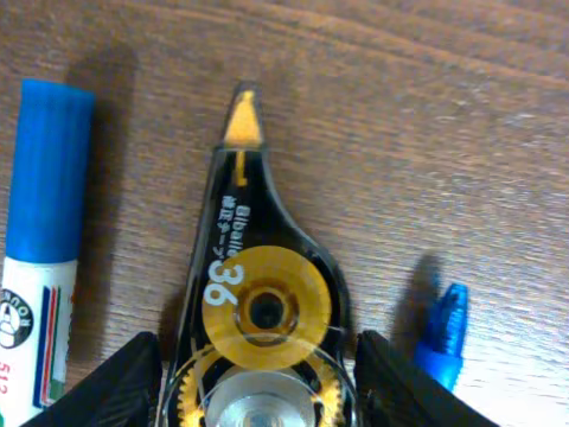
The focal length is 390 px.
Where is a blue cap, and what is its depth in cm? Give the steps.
Position in the image: (44, 227)
Opposite edges: (41, 262), (58, 85)
Size in the image = √((58 − 41)² + (262 − 85)²) = 178 px
Actual size ≈ 3.8 cm
Distance = focal length × actual size / size in the image = 390 × 3.8 / 178 = 8.3 cm
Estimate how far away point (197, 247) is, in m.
0.088
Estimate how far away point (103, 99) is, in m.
0.094
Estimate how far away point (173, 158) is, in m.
0.097
